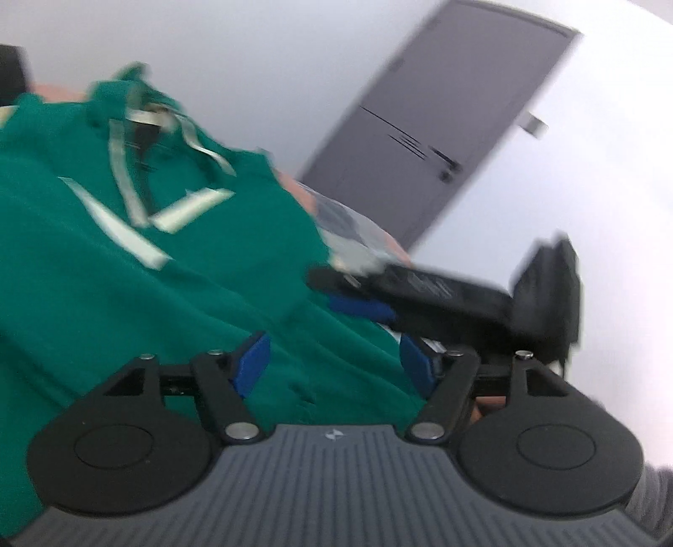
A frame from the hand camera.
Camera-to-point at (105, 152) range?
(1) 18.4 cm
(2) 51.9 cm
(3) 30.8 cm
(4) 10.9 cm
3
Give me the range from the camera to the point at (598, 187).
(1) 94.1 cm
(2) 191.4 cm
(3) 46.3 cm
1
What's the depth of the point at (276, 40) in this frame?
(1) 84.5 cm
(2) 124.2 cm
2
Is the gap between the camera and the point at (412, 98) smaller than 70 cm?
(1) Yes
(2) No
2
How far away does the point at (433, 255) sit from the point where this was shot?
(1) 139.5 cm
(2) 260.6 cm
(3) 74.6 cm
1
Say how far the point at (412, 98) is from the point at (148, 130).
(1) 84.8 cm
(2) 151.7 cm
2
